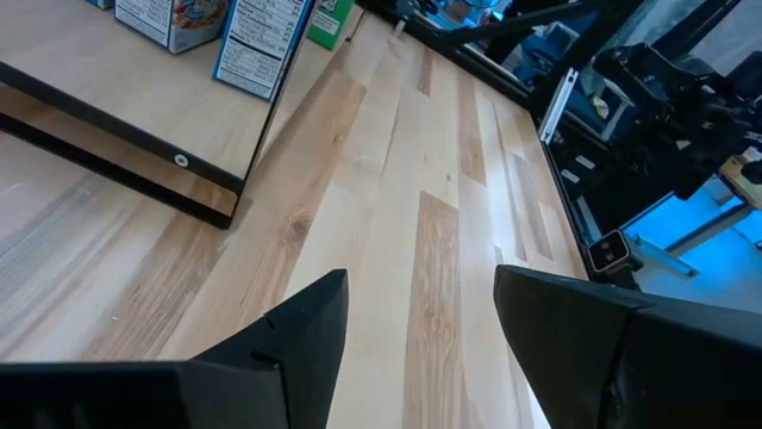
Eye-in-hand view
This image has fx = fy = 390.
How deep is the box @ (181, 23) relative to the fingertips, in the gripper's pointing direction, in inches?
6.0 inches
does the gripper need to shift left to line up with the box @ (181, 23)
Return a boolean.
true
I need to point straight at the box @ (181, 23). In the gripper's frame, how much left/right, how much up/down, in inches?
5.1 inches to the left / 3.4 inches up
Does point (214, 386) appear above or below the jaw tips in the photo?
below
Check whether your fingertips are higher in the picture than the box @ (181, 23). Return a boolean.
false
